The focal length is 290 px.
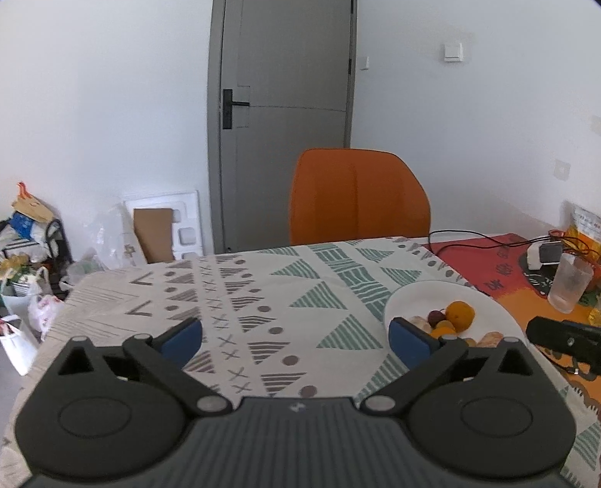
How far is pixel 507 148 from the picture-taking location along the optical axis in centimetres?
74.3

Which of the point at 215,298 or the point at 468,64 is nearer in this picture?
the point at 215,298

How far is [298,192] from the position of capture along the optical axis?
2.401 ft

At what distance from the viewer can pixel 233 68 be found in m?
1.34

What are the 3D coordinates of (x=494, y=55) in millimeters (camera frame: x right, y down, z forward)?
(687, -675, 672)

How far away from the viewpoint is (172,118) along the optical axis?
4.469 feet

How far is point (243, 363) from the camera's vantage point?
293 millimetres

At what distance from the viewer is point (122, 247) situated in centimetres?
131.6

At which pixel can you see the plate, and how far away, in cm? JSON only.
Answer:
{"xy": [426, 293], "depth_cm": 38.4}

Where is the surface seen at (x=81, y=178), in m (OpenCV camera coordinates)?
(-1.278, -0.395, 1.279)

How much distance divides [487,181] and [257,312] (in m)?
0.93

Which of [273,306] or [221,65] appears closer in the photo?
[273,306]

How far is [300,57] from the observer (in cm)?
143.0

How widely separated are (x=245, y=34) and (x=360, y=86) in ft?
2.46

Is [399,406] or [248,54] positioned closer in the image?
[399,406]

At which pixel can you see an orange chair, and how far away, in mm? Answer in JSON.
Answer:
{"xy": [359, 198], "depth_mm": 863}

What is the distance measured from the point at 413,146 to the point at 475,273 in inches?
34.98

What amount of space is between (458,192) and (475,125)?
281 millimetres

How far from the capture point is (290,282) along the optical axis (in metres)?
0.44
